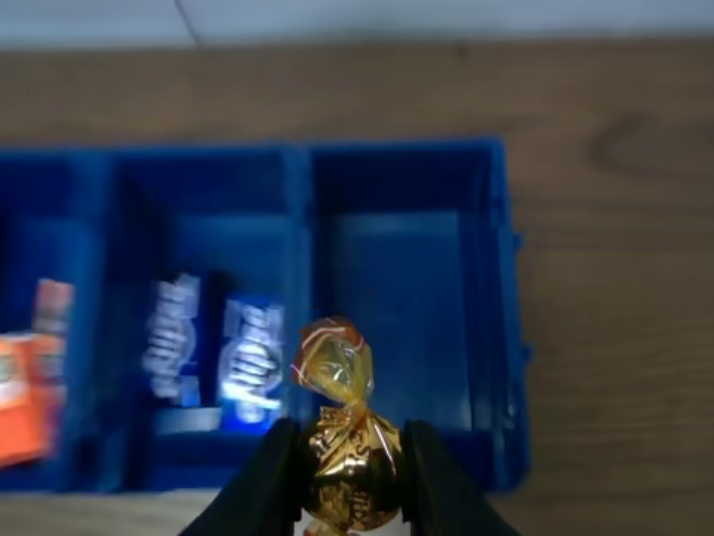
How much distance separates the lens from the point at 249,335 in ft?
0.887

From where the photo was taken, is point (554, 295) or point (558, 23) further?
point (558, 23)

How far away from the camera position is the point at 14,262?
0.983 feet

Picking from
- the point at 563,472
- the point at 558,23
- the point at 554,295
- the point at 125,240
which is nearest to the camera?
the point at 125,240

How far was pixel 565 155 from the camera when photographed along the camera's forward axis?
1.071 ft

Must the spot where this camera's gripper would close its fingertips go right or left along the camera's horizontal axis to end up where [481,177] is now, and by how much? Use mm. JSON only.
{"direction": "right", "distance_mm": 64}

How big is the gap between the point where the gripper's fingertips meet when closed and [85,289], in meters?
0.178

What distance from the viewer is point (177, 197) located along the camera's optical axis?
0.283m

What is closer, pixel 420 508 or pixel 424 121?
pixel 420 508

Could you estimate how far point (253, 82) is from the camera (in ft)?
1.133

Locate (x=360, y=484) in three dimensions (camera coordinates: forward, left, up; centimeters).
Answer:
(8.0, -0.1, -3.6)

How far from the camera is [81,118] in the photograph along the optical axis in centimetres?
34.0

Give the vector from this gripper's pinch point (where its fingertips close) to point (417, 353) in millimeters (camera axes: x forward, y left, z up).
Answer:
(193, -35, -20)

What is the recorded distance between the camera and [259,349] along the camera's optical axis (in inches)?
10.53

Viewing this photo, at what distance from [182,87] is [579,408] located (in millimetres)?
336

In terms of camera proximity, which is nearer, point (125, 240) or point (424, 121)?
point (125, 240)

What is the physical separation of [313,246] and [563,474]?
0.195 metres

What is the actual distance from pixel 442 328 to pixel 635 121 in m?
0.200

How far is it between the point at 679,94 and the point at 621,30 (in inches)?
2.39

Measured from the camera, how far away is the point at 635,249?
30.9cm

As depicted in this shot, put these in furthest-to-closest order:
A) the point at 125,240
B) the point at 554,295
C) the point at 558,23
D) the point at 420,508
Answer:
the point at 558,23
the point at 554,295
the point at 125,240
the point at 420,508

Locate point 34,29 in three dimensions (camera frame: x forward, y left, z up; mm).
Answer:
(332, 218, 162)

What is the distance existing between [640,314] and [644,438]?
73 mm

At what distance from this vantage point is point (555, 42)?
0.348 metres

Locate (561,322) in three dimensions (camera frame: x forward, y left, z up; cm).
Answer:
(29.9, -12.6, -3.4)

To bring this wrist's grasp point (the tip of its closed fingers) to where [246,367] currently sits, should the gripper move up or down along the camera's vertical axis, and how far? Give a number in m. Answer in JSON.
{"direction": "down", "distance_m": 0.022}

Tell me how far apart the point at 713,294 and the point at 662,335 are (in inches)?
1.75
